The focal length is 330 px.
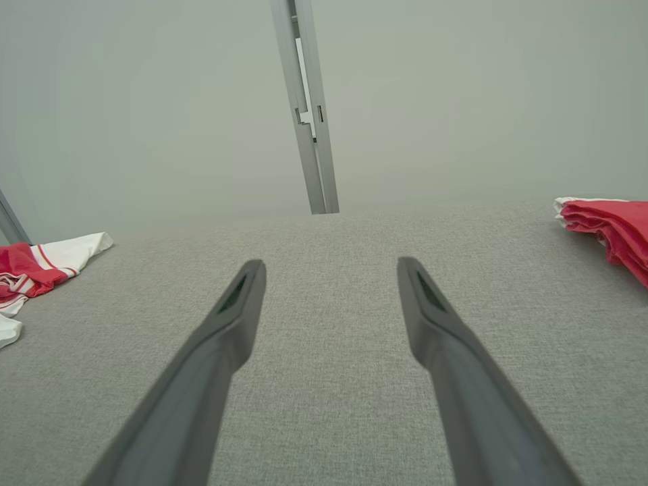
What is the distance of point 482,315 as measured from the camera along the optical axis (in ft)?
0.930

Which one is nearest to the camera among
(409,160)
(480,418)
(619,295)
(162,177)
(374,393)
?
(480,418)

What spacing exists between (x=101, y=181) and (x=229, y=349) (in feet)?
3.536

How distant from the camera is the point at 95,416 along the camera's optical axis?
257 mm

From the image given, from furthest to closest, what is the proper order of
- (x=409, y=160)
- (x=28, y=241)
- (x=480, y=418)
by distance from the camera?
(x=28, y=241)
(x=409, y=160)
(x=480, y=418)

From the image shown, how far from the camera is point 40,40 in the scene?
776 mm

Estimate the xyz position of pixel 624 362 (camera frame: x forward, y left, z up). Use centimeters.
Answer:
(22.8, -20.9, -8.3)

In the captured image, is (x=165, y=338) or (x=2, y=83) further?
(x=2, y=83)

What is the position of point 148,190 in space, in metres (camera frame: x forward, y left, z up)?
(0.931, 0.492, 0.149)

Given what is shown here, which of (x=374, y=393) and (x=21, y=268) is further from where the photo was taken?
(x=21, y=268)

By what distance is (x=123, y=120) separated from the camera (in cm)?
84.3

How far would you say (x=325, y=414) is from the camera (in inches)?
9.11

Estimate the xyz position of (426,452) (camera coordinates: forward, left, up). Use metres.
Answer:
(0.202, -0.063, -0.128)

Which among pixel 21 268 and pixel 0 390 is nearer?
pixel 0 390

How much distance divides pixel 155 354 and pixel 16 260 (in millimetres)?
323

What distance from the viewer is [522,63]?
2.116 feet

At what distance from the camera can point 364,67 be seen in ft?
2.283

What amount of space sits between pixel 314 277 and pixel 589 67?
696 mm

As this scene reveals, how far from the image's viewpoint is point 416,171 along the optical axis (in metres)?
0.782

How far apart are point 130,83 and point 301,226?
2.113 feet

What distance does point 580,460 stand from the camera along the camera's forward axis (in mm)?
184

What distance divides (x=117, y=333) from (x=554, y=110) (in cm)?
84.3

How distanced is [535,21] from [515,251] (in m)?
0.527
